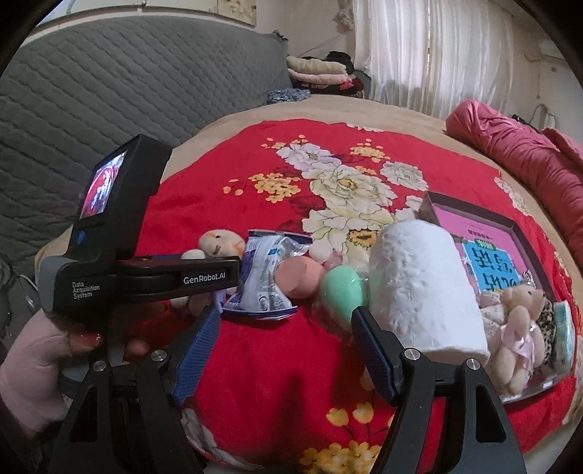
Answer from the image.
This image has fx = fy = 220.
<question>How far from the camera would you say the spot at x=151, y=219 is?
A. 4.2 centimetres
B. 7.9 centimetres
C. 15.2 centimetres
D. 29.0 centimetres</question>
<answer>D</answer>
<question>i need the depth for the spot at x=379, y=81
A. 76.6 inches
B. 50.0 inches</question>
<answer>A</answer>
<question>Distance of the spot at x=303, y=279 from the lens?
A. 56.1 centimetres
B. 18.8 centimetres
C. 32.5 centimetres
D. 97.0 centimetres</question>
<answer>B</answer>
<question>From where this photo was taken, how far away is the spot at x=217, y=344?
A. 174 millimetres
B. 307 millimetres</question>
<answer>A</answer>
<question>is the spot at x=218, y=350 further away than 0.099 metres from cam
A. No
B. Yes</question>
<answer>B</answer>
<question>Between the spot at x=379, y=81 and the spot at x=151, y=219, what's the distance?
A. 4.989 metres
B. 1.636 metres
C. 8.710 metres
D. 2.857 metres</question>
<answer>D</answer>
